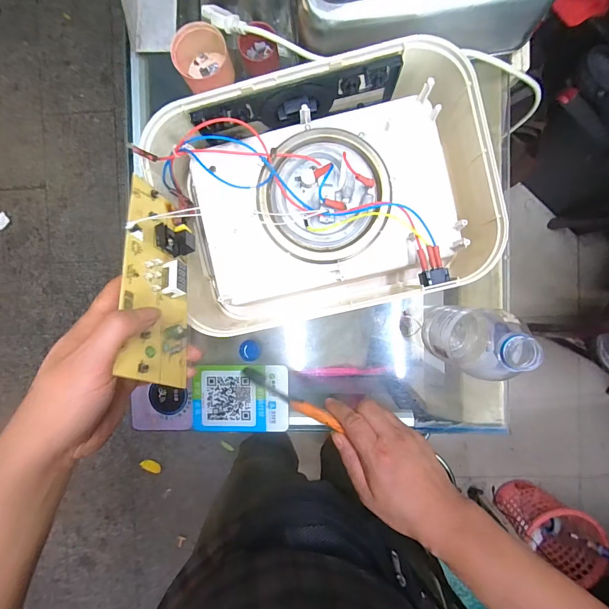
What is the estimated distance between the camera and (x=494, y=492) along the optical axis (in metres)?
1.341

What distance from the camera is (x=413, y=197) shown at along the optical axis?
1.235 ft

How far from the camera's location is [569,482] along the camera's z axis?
1445 millimetres

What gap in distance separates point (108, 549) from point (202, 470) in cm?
56.9

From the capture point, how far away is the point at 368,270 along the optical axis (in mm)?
390

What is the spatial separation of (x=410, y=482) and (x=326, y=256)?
0.239 meters

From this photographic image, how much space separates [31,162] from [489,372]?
191.2 cm

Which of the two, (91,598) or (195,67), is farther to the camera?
(91,598)

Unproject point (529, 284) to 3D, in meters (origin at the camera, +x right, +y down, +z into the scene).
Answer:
(0.988, -0.090, 1.511)

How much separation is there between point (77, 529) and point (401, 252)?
1.957 m

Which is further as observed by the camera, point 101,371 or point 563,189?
point 563,189

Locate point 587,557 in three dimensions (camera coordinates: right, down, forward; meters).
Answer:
(0.977, 0.873, 1.189)

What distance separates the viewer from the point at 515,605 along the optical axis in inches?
11.67

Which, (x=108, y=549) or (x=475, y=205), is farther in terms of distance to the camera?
(x=108, y=549)

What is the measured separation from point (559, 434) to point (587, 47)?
54.93 inches

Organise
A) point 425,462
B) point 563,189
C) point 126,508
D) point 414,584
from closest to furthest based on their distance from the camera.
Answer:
point 425,462
point 414,584
point 563,189
point 126,508

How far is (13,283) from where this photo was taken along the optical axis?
4.942 feet

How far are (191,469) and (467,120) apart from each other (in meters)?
1.626

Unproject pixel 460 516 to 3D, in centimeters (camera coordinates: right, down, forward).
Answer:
(14.7, 20.0, 32.5)

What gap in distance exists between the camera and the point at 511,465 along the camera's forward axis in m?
1.429

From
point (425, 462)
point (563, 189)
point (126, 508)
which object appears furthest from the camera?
point (126, 508)

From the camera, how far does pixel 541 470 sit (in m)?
1.438

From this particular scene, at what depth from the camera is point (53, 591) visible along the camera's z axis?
1.557 meters
